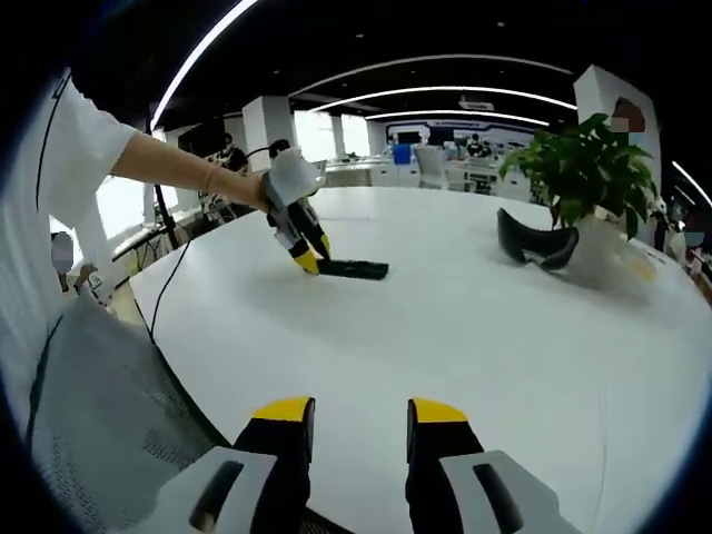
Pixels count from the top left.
Does the point at (468, 145) lie farther from the camera than the table seen at (467, 323)?
yes

Does the point at (502, 189) lie farther from the camera than the point at (471, 214)?
yes

Does the point at (235, 382) lie farther from the camera than the point at (543, 306)?
no

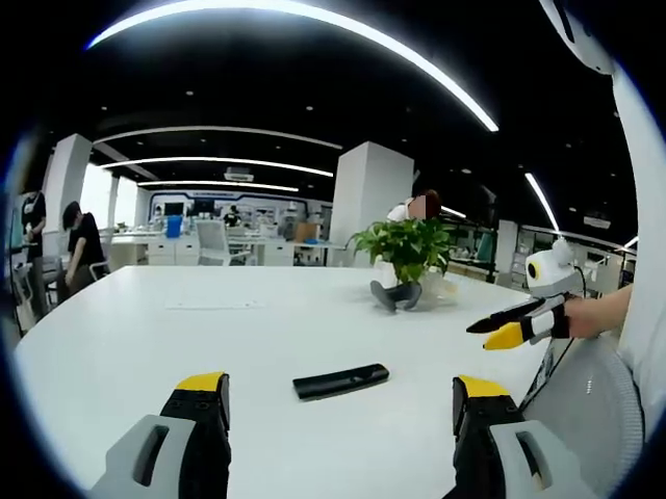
Does the black remote control seen at (340, 382) lie farther from the camera than the potted plant seen at (406, 247)?
no

Does the point at (434, 438) lie farther from the camera than the paper sheet seen at (213, 305)?
no

Does the point at (307, 313) lie farther from the camera than the point at (272, 428)?
yes

